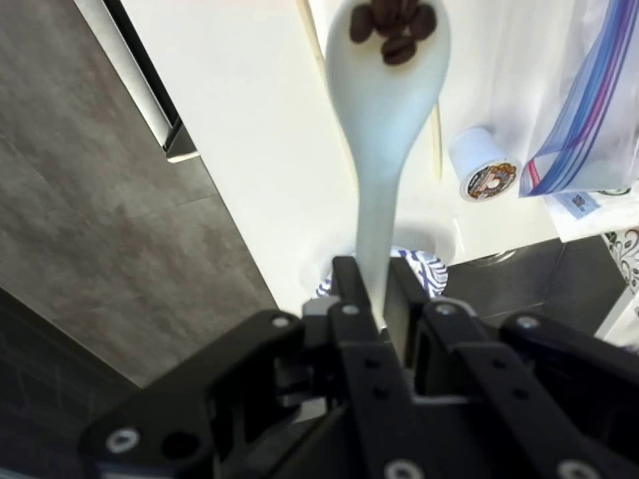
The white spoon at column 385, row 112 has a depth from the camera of 15.8 centimetres.
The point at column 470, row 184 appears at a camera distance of 39.8 centimetres.
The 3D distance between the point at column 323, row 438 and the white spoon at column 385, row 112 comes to 10.6 centimetres.
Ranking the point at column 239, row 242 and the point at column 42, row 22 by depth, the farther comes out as the point at column 239, row 242.
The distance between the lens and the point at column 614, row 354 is 11.3 centimetres.
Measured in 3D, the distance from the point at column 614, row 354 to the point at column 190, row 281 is 207.9 centimetres.
